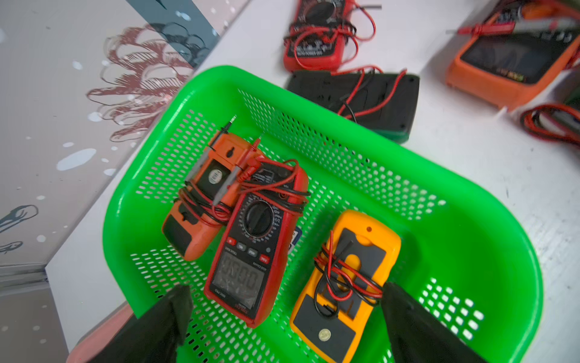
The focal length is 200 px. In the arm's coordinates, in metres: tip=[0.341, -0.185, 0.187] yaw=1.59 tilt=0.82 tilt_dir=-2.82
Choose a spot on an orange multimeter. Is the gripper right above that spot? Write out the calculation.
Orange multimeter: at (502, 68)
Going straight down, the gripper lands at: (323, 266)
Gap right in the image ≈ 0.188 m
Gap up in the image ≈ 0.175 m
Image right, in the arm's axes = (cos(yaw), sin(yaw)) = (cos(1.59), sin(1.59)) = (-0.019, 1.000)
Image up, in the arm's axes = (-sin(yaw), cos(yaw)) = (-1.000, -0.019)
Move = gap right × image right + gap up × image up = 0.188 × (-0.019, 1.000) + 0.175 × (-1.000, -0.019) = (-0.179, 0.185) m
Goal = tip + move = (0.341, -0.185) + (-0.179, 0.185) = (0.162, 0.000) m
Length of the move = √((-0.179)² + 0.185²) = 0.257 m
Lined up (within 0.02 m)? 0.257 ≥ 0.02, so no
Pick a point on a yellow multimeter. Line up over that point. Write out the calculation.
Yellow multimeter: at (363, 245)
Going straight down, the gripper lands at: (323, 266)
Gap right in the image ≈ 0.040 m
Gap up in the image ≈ 0.019 m
Image right, in the arm's axes = (cos(yaw), sin(yaw)) = (cos(1.59), sin(1.59)) = (-0.019, 1.000)
Image up, in the arm's axes = (-sin(yaw), cos(yaw)) = (-1.000, -0.019)
Move = gap right × image right + gap up × image up = 0.040 × (-0.019, 1.000) + 0.019 × (-1.000, -0.019) = (-0.020, 0.040) m
Goal = tip + move = (0.341, -0.185) + (-0.020, 0.040) = (0.321, -0.145) m
Length of the move = √((-0.020)² + 0.040²) = 0.045 m
Lined up before the move (within 0.02 m)? 0.045 ≥ 0.02, so no
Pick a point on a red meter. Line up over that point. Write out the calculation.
Red meter: at (248, 266)
Going straight down, the gripper lands at: (323, 266)
Gap right in the image ≈ -0.084 m
Gap up in the image ≈ -0.001 m
Image right, in the arm's axes = (cos(yaw), sin(yaw)) = (cos(1.59), sin(1.59)) = (-0.019, 1.000)
Image up, in the arm's axes = (-sin(yaw), cos(yaw)) = (-1.000, -0.019)
Move = gap right × image right + gap up × image up = -0.084 × (-0.019, 1.000) + (-0.001) × (-1.000, -0.019) = (0.003, -0.084) m
Goal = tip + move = (0.341, -0.185) + (0.003, -0.084) = (0.344, -0.269) m
Length of the move = √(0.003² + (-0.084)²) = 0.084 m
Lined up before the move (within 0.02 m)? 0.084 ≥ 0.02, so no
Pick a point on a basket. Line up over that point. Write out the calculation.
Basket: at (468, 267)
Going straight down, the gripper lands at: (323, 266)
Gap right in the image ≈ 0.118 m
Gap up in the image ≈ 0.003 m
Image right, in the arm's axes = (cos(yaw), sin(yaw)) = (cos(1.59), sin(1.59)) = (-0.019, 1.000)
Image up, in the arm's axes = (-sin(yaw), cos(yaw)) = (-1.000, -0.019)
Move = gap right × image right + gap up × image up = 0.118 × (-0.019, 1.000) + 0.003 × (-1.000, -0.019) = (-0.005, 0.118) m
Goal = tip + move = (0.341, -0.185) + (-0.005, 0.118) = (0.336, -0.067) m
Length of the move = √((-0.005)² + 0.118²) = 0.118 m
Lined up before the move (within 0.02 m)? 0.118 ≥ 0.02, so no
